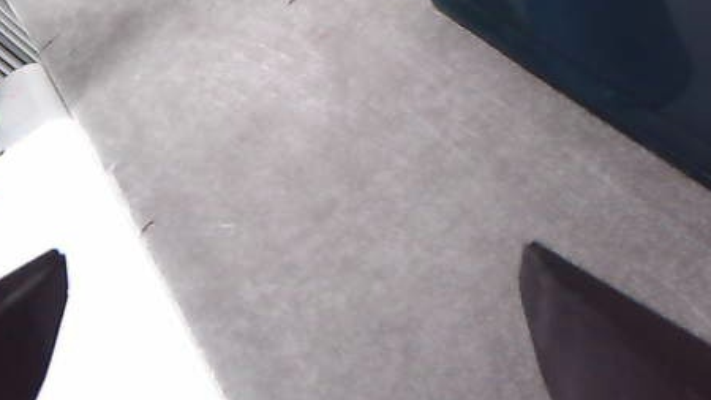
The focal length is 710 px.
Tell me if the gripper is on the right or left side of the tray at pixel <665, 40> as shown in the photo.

left

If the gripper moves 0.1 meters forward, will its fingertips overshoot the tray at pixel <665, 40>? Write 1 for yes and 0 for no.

0

